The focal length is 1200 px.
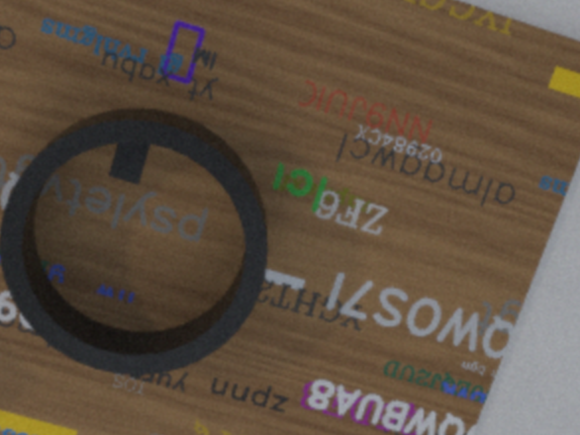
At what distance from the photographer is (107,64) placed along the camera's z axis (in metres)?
0.420

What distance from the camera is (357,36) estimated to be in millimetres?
420

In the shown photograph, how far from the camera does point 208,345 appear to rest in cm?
42.2

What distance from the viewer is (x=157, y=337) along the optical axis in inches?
17.28

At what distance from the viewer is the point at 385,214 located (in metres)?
0.436

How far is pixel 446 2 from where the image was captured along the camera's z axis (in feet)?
1.370

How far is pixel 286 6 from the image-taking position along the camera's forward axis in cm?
41.7
